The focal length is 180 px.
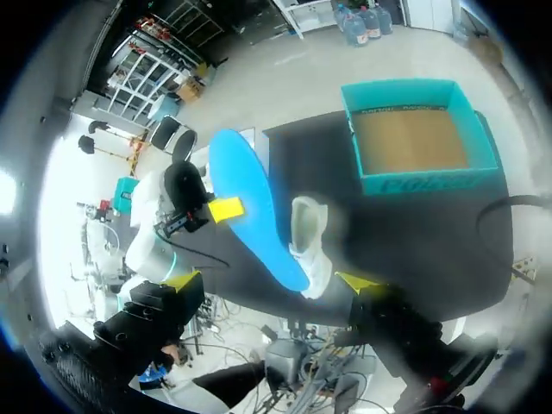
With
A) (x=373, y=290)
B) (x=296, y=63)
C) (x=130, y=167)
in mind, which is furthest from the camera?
(x=130, y=167)

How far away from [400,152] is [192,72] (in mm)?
3402

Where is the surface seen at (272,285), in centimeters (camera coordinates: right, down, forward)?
(0.6, 26.0, 57.8)

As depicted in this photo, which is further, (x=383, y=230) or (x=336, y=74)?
(x=336, y=74)

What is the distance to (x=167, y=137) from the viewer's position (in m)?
1.394

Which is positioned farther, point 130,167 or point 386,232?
point 130,167

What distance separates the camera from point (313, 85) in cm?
150.1

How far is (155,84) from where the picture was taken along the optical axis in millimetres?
2543

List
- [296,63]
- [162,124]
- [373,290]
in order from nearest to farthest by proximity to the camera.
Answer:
[373,290], [162,124], [296,63]

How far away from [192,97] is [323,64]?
88.41 inches

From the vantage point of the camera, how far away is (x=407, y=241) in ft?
1.275

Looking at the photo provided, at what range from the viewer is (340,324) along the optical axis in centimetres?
44.1

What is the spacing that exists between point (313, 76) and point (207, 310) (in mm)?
2790

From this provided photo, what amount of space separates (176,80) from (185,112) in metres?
0.674

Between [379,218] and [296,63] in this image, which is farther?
[296,63]

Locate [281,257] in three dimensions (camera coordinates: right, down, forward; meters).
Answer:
(0.014, 0.063, 0.227)

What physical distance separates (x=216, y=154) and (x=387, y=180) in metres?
0.354

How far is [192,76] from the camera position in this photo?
7.717 ft

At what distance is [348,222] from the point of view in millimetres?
489

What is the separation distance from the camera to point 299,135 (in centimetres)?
61.5

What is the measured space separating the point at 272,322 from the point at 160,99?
157.88 inches

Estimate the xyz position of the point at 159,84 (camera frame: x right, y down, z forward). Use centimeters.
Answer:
(-214.0, -237.0, 241.7)

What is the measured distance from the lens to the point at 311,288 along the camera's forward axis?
1.486 ft
